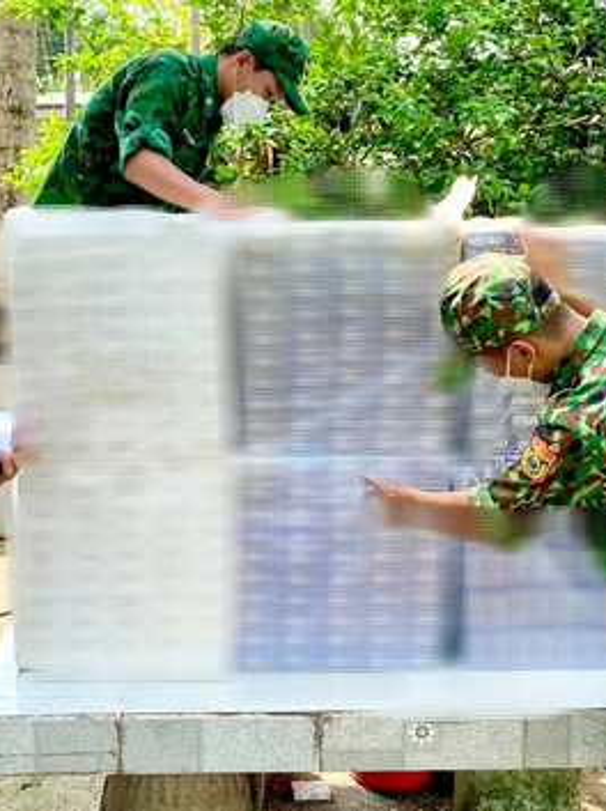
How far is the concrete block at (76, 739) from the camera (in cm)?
200.8
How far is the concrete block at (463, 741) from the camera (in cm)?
205.7
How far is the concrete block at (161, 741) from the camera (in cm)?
201.6
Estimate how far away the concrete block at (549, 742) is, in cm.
207.6
